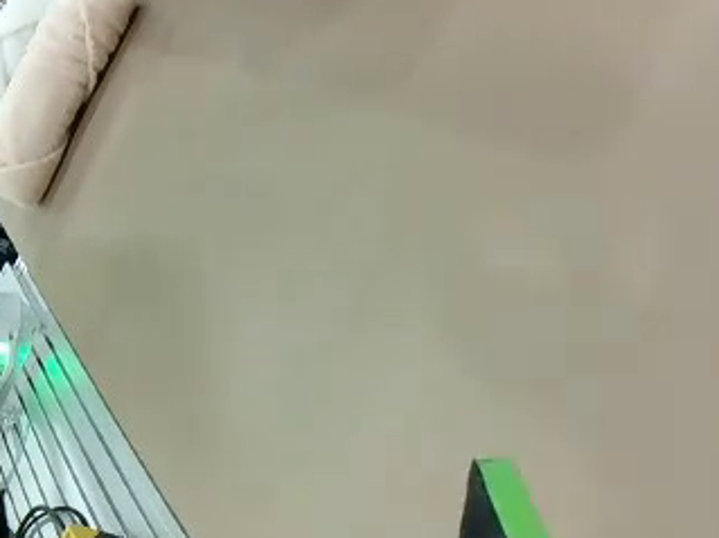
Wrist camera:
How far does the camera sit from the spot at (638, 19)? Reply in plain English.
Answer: Roughly 29.6 centimetres.
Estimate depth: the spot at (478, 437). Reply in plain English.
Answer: Maybe 28.9 centimetres.
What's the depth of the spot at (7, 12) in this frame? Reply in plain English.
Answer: 79.5 centimetres or so.
